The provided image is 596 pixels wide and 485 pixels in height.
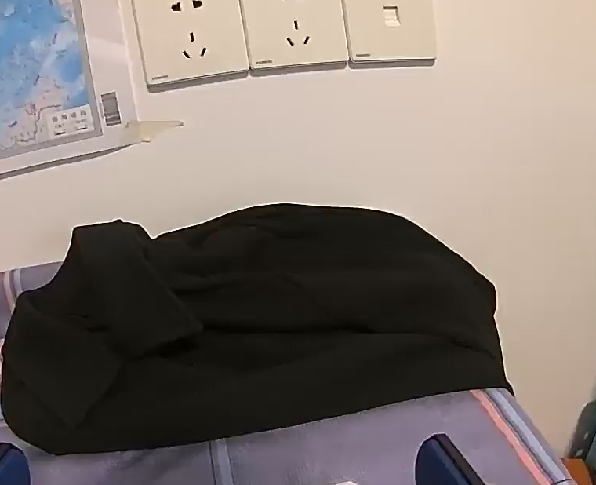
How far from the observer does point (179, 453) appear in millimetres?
243

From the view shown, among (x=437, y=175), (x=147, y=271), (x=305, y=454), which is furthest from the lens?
(x=437, y=175)

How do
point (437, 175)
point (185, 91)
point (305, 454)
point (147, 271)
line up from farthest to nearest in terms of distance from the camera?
point (437, 175), point (185, 91), point (147, 271), point (305, 454)

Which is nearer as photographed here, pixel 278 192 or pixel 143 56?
pixel 143 56

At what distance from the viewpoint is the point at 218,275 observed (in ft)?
1.081

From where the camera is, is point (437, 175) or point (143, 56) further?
point (437, 175)

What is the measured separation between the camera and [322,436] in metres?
0.251

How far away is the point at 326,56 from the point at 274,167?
0.106 meters

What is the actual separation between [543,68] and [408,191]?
0.602 ft

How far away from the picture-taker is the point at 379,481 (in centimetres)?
22.3

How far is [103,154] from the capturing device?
0.375 m

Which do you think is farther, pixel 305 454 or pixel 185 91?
pixel 185 91

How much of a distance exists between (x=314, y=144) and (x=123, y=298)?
0.210 meters

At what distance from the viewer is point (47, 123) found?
1.172 feet

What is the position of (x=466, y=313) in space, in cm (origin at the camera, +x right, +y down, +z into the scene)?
(11.3, 4.4, 30.6)

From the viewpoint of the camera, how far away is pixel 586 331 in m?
0.583

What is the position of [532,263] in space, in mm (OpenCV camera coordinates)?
(276, 15, 517)

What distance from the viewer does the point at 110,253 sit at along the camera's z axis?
1.020 feet

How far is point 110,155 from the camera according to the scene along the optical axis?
1.238ft

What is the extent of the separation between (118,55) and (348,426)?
12.53 inches

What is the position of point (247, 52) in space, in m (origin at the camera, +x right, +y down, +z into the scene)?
(-0.035, -0.153, 0.365)

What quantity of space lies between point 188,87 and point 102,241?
0.475ft

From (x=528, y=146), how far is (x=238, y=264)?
31.4 centimetres
